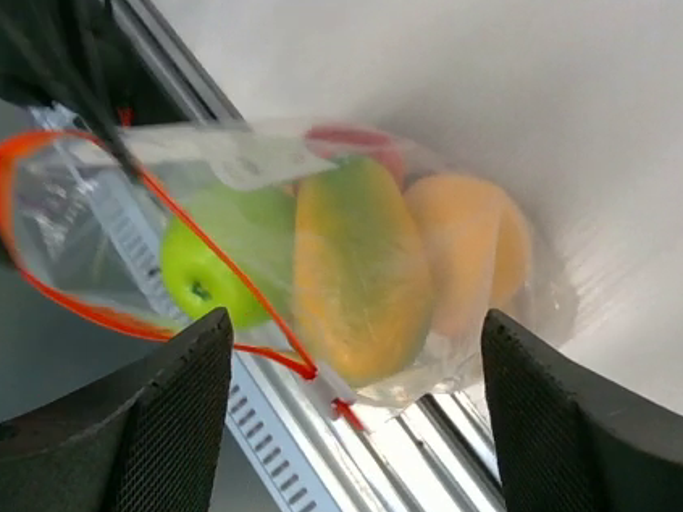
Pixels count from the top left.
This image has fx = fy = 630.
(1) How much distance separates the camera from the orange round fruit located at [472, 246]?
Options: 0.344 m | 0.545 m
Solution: 0.344 m
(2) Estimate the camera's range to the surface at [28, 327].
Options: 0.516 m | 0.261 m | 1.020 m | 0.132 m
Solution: 0.516 m
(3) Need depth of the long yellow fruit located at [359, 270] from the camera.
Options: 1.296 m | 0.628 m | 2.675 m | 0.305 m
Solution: 0.305 m
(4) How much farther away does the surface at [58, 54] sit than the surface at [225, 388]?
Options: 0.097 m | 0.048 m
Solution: 0.048 m
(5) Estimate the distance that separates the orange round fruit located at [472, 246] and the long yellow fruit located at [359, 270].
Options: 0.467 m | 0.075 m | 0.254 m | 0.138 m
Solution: 0.075 m
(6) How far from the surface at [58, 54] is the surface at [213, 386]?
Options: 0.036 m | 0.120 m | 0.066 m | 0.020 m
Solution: 0.120 m
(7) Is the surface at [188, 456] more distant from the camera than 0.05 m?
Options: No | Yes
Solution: Yes
